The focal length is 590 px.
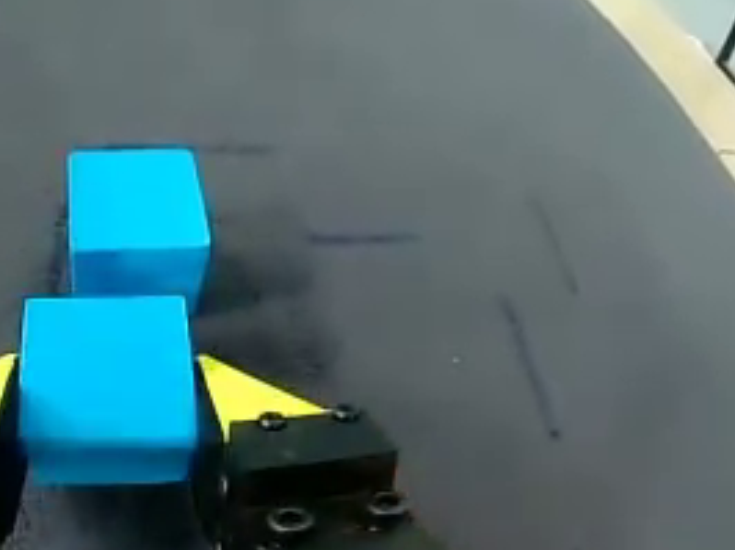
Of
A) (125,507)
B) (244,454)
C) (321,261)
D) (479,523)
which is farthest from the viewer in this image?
(321,261)

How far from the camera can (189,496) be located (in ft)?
0.379

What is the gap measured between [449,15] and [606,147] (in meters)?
0.109

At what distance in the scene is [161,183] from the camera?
0.402 feet

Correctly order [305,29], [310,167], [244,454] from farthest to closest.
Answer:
[305,29]
[310,167]
[244,454]

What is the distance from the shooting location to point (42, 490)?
0.103m

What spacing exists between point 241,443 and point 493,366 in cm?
10.2

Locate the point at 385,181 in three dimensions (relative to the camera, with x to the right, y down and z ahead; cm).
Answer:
(0.6, -3.0, 19.3)

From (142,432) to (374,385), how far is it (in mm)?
72

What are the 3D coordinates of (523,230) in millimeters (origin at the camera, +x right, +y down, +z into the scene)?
(56, -13, 202)

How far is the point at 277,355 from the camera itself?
0.143 meters

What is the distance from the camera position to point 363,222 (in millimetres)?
179

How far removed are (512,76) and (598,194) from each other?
7.6 centimetres

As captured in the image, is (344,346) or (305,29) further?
(305,29)

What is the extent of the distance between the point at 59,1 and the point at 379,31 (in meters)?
0.146

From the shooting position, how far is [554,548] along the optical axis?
137mm

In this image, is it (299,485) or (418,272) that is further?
(418,272)

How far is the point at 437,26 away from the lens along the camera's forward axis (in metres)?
0.276

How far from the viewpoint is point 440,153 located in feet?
0.695

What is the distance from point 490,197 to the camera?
20.7cm

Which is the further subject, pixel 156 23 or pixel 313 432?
pixel 156 23

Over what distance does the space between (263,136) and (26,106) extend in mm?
81

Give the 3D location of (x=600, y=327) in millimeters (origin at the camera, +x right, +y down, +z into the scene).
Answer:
(81, 21, 187)
